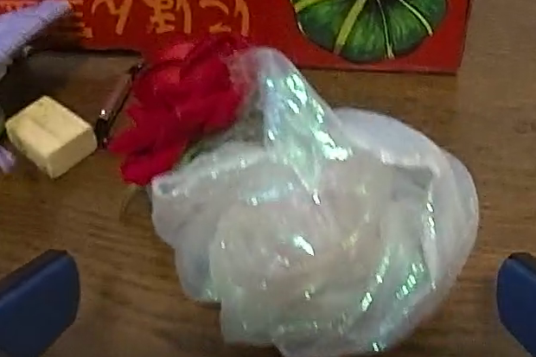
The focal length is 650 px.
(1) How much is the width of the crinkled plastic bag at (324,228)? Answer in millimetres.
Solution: 66
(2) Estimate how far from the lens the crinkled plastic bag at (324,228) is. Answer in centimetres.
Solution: 13.2
